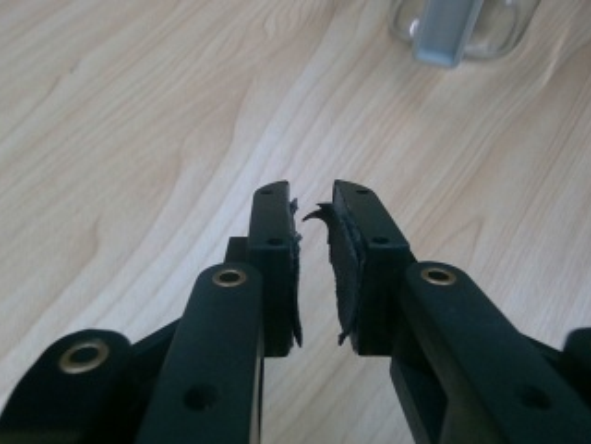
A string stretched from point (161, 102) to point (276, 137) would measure 3 in.
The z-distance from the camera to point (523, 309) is 6 in.
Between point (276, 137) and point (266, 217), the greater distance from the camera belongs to point (276, 137).
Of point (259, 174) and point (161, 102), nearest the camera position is point (259, 174).
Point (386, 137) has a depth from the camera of 8 in.
